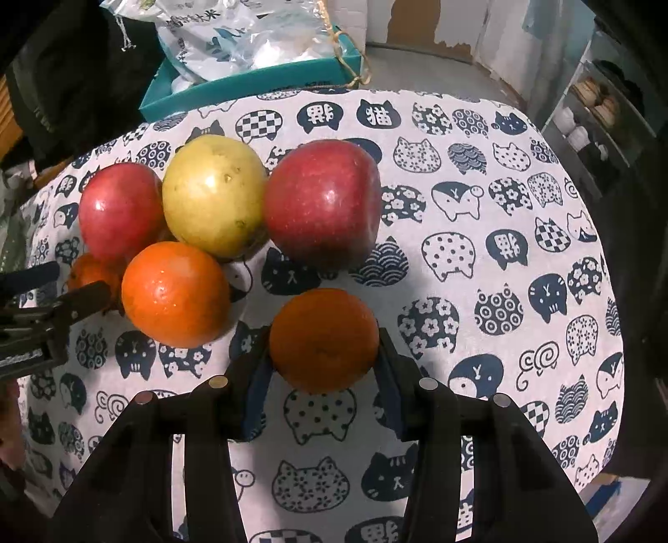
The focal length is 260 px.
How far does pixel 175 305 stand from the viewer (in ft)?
0.34

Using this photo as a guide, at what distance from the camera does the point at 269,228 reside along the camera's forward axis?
132 mm

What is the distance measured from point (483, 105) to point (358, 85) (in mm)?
215

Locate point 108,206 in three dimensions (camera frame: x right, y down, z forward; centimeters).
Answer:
(-12.4, -3.7, 10.7)

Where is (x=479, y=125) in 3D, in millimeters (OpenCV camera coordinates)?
(155, -143, 190)

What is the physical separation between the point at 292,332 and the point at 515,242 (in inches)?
6.98

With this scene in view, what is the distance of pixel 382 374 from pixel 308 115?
0.659 feet

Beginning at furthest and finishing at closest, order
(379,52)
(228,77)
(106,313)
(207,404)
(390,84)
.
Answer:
(379,52) > (390,84) > (228,77) > (106,313) > (207,404)

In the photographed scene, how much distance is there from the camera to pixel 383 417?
0.12m

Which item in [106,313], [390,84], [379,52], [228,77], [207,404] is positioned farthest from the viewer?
[379,52]

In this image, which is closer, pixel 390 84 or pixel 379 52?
pixel 390 84

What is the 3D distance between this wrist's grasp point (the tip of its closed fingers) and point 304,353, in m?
0.04

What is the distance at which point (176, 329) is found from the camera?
0.11 metres

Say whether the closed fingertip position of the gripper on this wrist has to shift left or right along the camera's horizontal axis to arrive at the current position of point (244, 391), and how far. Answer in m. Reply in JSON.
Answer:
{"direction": "left", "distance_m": 0.025}

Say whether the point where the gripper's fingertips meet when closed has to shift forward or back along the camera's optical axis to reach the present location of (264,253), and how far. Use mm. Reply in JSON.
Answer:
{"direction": "forward", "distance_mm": 37}

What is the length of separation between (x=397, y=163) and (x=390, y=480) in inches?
8.68

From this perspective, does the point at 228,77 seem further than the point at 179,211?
Yes

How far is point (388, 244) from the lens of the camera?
168mm

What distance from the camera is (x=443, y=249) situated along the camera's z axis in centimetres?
16.4

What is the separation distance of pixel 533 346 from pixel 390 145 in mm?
189

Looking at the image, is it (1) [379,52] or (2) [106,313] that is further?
(1) [379,52]

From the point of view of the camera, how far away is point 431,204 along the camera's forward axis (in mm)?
176

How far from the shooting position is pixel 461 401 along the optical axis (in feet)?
0.22

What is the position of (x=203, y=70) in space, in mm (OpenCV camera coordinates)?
(-198, -331, 296)

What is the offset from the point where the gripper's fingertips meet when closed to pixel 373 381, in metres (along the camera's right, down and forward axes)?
(0.027, 0.026, 0.004)

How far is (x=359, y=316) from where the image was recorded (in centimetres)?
9.7

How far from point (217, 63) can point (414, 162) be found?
379 millimetres
